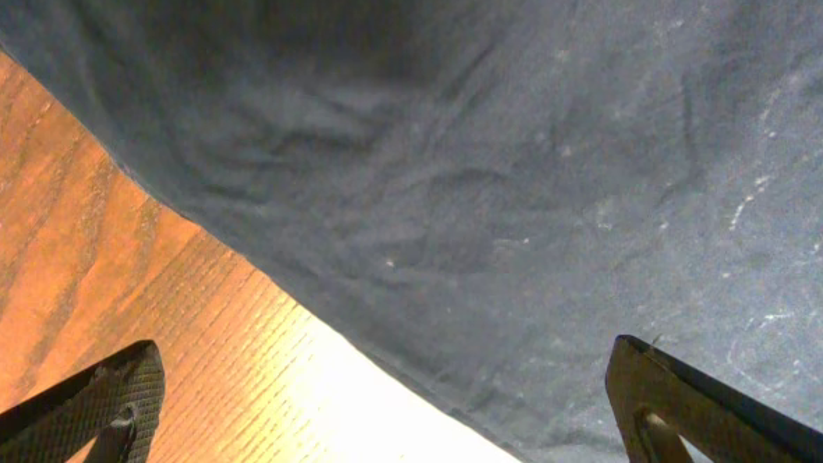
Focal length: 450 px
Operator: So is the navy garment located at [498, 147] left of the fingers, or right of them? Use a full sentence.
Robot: To bring the tool in line with the navy garment located at [498, 147], nudge it right.
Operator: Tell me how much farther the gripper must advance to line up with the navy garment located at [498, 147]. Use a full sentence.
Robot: Only counting the approach direction, the navy garment located at [498, 147] is forward of the fingertip plane by 10.3 cm.
